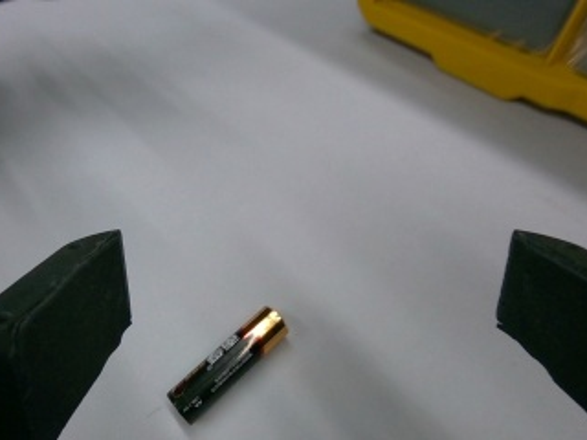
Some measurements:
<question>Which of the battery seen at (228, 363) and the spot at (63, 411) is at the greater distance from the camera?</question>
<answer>The battery seen at (228, 363) is the more distant one.</answer>
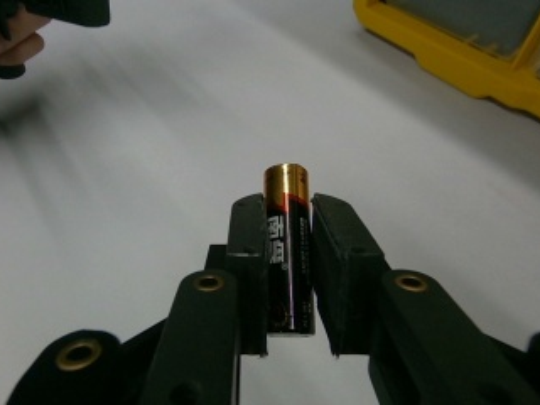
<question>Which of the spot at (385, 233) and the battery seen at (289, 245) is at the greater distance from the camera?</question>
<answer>The spot at (385, 233) is the more distant one.</answer>
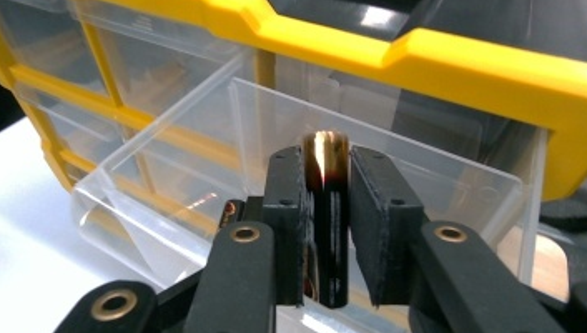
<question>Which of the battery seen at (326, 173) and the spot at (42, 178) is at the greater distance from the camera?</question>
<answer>The spot at (42, 178) is the more distant one.</answer>
